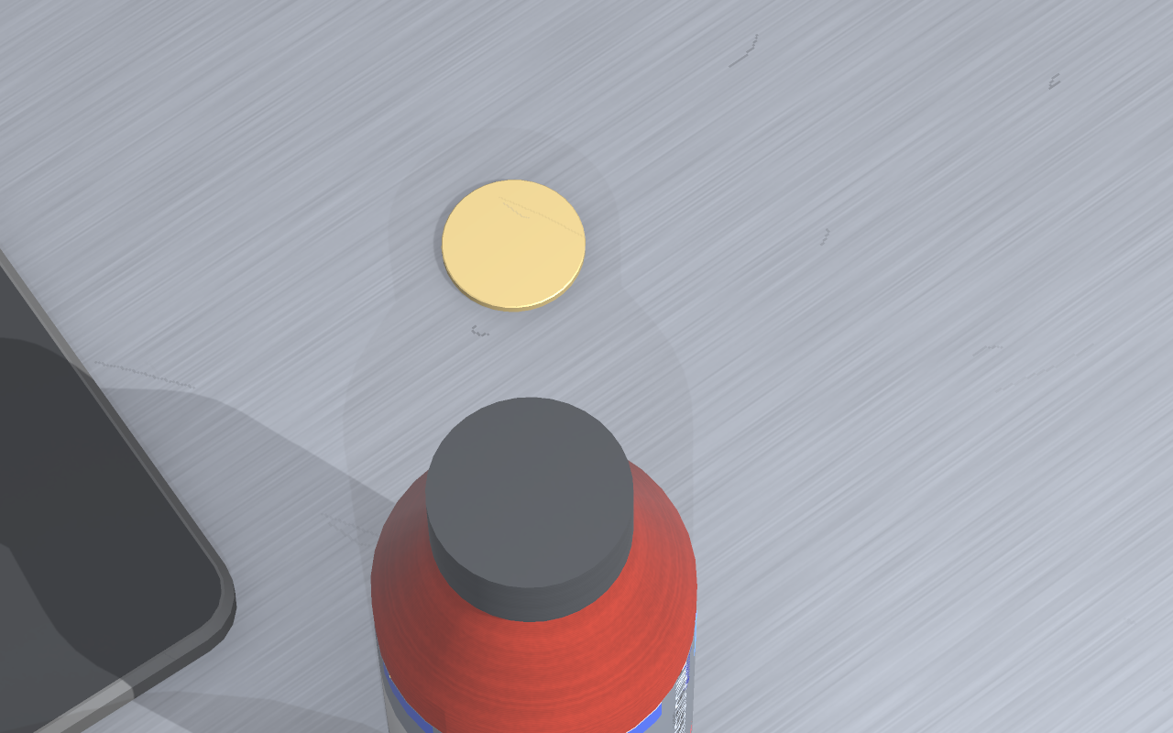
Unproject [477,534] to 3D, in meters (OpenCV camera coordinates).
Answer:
(-0.016, 0.024, 0.625)

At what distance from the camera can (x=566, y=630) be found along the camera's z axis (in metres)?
0.637

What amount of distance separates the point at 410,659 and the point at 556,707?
2.3 cm

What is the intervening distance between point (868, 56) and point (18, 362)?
16.1 centimetres

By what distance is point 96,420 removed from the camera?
2.445 feet

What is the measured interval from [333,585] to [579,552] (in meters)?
0.124

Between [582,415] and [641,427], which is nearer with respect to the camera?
[582,415]

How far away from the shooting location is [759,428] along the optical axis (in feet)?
2.469

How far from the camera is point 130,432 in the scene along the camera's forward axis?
29.37 inches

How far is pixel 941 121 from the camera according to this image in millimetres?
778

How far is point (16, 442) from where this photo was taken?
743mm

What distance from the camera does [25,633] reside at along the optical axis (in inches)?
28.68

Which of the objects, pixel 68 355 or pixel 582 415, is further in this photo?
pixel 68 355

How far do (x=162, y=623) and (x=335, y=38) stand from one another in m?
0.120

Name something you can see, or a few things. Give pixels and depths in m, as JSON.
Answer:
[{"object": "bottle", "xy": [535, 585], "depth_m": 0.622}]

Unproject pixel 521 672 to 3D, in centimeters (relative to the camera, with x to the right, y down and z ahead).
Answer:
(-0.9, 4.5, 64.1)

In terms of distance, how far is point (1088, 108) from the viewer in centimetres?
77.9
